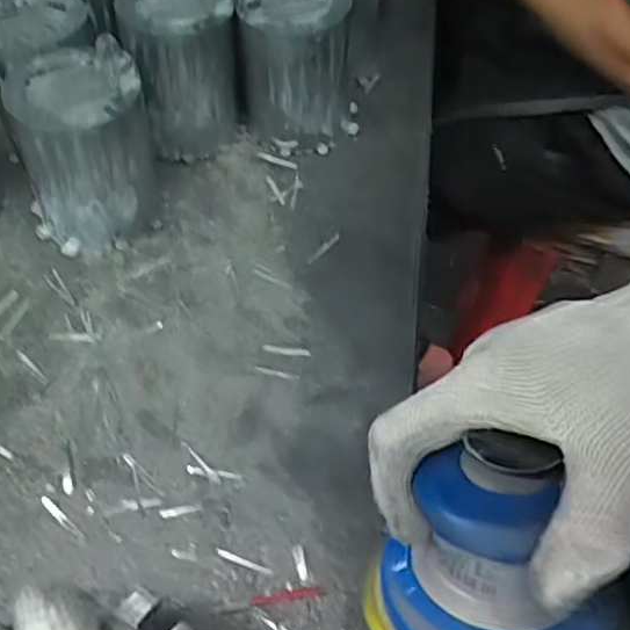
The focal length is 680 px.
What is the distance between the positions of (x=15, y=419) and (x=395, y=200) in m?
0.341

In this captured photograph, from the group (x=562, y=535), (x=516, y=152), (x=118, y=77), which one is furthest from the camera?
(x=516, y=152)

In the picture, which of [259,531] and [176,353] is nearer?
[259,531]

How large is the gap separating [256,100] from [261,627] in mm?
394

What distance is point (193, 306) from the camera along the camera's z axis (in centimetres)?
48.4

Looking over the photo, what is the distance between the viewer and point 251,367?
457mm

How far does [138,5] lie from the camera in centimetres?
51.0

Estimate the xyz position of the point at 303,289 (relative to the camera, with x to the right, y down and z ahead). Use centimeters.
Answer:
(-0.8, -1.8, 49.6)

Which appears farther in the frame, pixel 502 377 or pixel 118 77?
pixel 118 77

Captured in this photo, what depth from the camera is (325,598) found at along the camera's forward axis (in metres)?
0.365

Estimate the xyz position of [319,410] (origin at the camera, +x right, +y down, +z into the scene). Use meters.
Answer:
(0.003, 0.061, 0.435)

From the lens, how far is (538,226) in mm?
885

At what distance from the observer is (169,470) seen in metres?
0.411

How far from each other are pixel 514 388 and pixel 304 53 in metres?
0.341

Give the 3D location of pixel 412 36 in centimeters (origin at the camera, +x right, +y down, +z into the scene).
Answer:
(9.3, -26.6, 65.5)

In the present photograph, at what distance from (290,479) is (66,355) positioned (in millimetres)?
177

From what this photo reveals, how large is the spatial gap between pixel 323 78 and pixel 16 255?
27.0cm

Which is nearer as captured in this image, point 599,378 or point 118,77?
point 599,378

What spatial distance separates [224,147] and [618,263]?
0.640 metres

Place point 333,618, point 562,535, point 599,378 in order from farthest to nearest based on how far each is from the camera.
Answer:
point 333,618, point 599,378, point 562,535

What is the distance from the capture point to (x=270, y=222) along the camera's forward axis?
21.29 inches

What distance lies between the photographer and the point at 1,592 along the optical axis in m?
0.369

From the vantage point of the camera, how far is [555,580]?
9.17 inches
